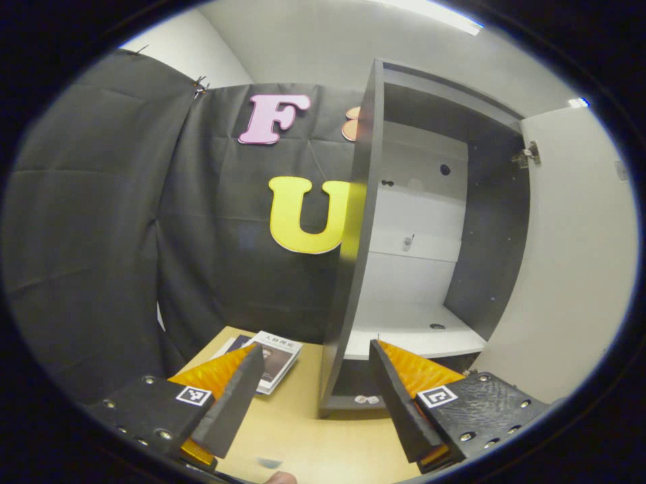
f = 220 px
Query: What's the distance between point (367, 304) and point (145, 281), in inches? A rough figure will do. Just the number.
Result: 36
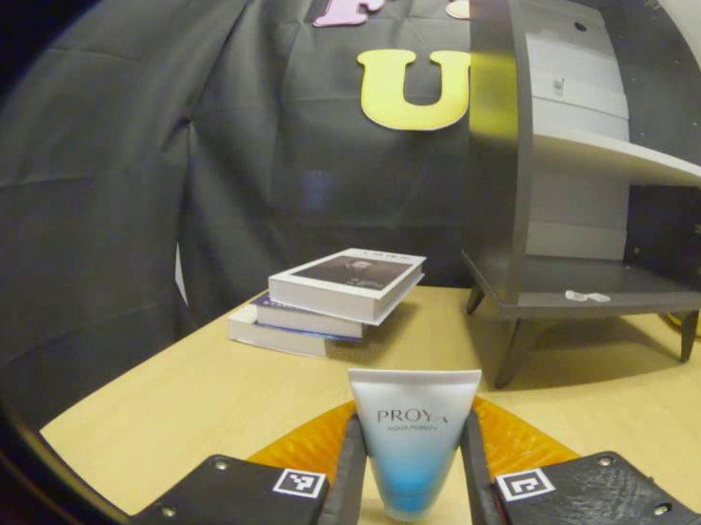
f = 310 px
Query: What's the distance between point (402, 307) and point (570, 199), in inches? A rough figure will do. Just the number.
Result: 17
